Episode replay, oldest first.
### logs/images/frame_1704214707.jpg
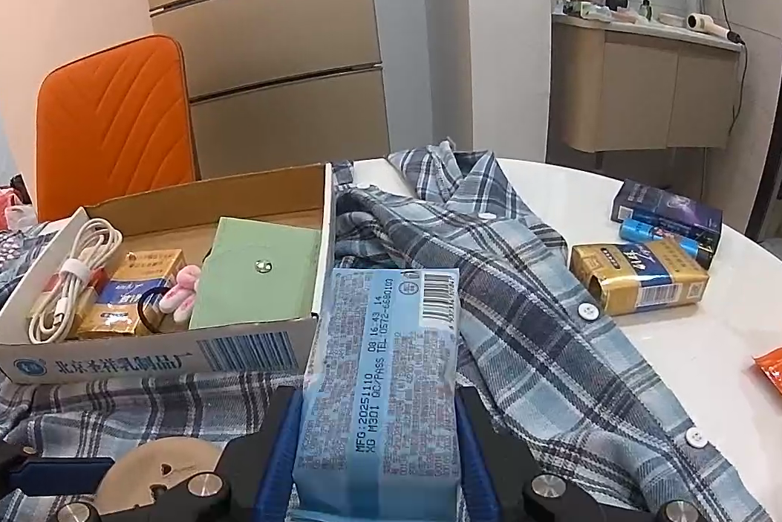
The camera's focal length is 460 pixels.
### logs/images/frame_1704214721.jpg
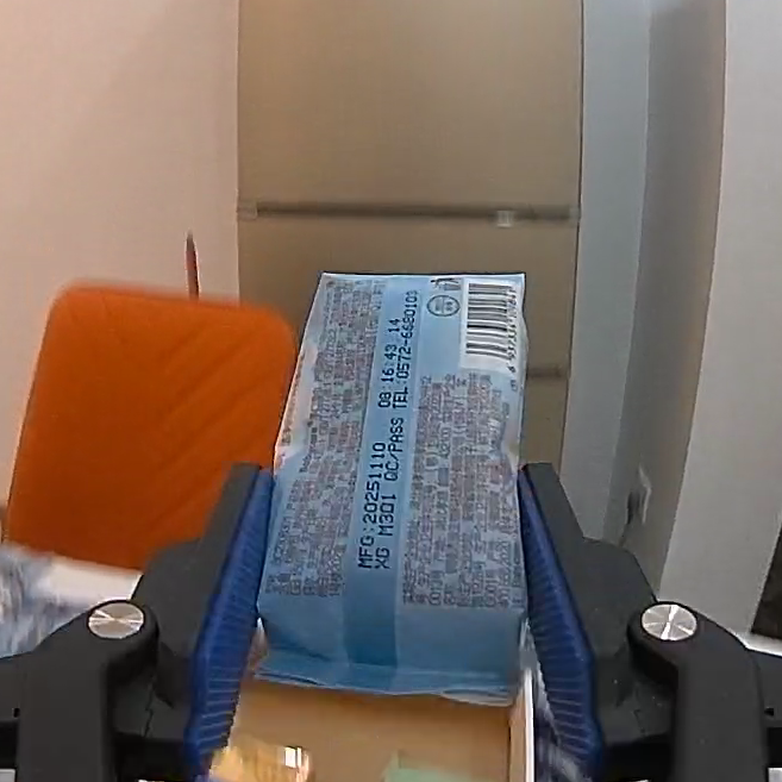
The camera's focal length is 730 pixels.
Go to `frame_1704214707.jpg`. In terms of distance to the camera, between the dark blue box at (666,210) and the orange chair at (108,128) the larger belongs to the orange chair.
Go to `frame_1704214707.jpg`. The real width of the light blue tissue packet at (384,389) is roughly 0.04 m.
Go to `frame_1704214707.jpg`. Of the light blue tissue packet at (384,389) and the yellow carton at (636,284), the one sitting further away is the yellow carton.
